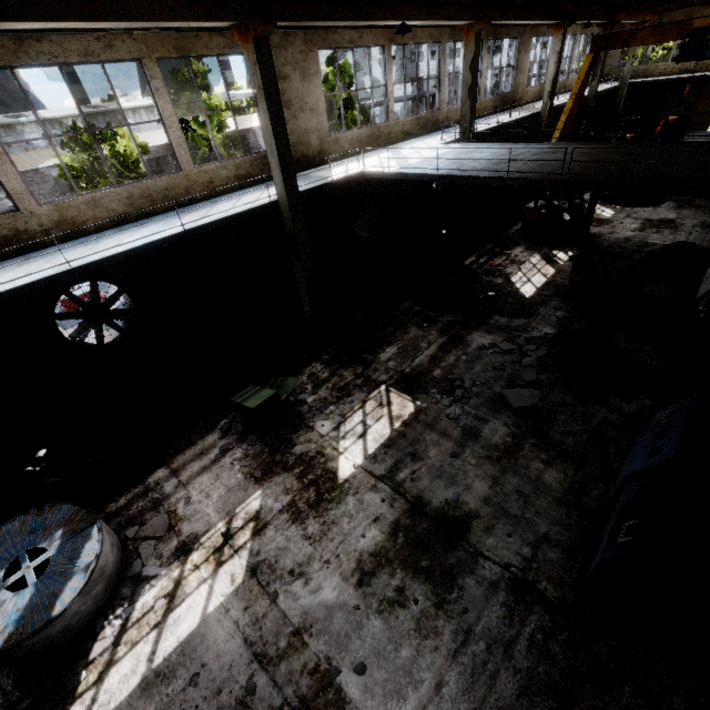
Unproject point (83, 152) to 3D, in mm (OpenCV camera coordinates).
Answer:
(-15866, -11843, 20766)

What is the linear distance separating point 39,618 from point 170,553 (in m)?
1.83

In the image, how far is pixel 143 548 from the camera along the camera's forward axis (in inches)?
262

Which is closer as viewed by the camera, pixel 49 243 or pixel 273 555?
pixel 273 555

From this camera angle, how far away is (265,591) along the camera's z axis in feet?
19.1

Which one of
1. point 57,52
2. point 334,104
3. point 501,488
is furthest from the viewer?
point 334,104

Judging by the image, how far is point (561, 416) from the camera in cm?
795

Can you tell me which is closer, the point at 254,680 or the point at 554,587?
the point at 254,680

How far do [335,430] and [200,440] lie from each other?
333cm

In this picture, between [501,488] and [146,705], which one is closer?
[146,705]

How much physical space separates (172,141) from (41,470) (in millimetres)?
9302

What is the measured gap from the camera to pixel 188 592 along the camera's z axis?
5.95m

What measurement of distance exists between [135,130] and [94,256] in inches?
3417

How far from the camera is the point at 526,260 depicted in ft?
47.4

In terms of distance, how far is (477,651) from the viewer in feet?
16.1

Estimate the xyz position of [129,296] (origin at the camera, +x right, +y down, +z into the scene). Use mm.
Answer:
(-6792, -1752, 10680)

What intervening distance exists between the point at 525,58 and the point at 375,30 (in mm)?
14236

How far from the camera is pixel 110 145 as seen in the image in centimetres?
2131

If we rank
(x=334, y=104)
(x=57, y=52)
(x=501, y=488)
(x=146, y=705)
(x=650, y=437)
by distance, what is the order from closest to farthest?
(x=146, y=705) → (x=650, y=437) → (x=501, y=488) → (x=57, y=52) → (x=334, y=104)

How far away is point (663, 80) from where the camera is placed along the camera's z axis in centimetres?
2862

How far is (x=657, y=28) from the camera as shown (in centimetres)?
1631

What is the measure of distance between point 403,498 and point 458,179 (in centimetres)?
886

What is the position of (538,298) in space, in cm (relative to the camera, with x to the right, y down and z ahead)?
(620, -189, 1198)
